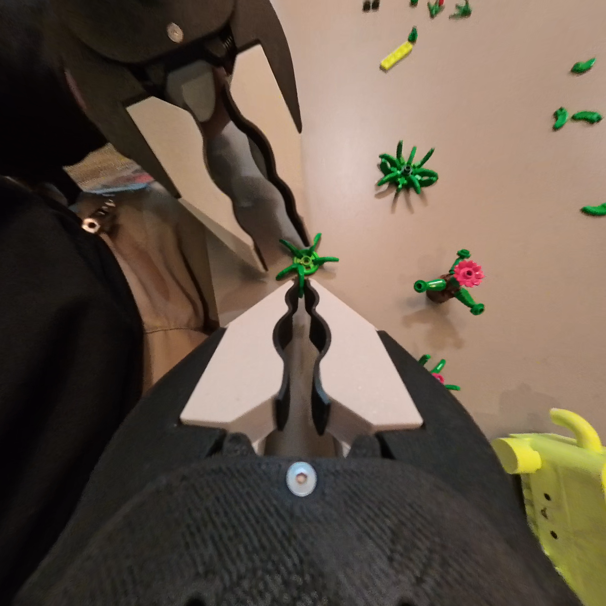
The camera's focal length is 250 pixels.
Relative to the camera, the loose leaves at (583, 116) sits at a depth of 7.5 inches.
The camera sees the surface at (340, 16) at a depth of 9.2 inches.
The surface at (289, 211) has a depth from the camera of 6.4 inches.
